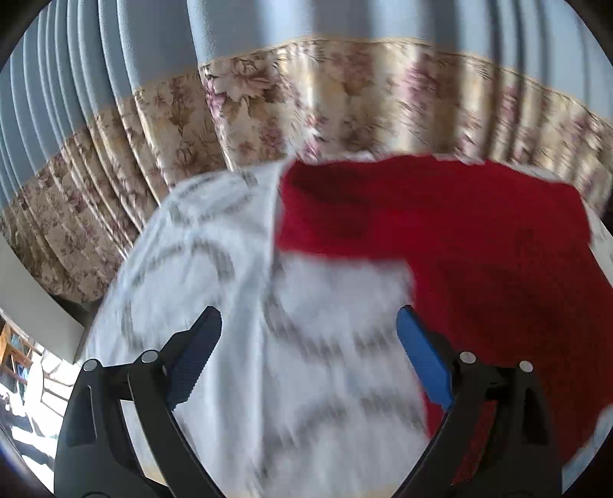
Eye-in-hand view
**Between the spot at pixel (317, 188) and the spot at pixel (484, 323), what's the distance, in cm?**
Around 24.3 centimetres.

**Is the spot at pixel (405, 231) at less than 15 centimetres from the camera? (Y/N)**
N.

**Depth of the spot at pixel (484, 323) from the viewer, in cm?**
Around 15.4 centimetres.

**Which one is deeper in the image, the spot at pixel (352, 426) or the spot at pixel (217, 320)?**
The spot at pixel (352, 426).

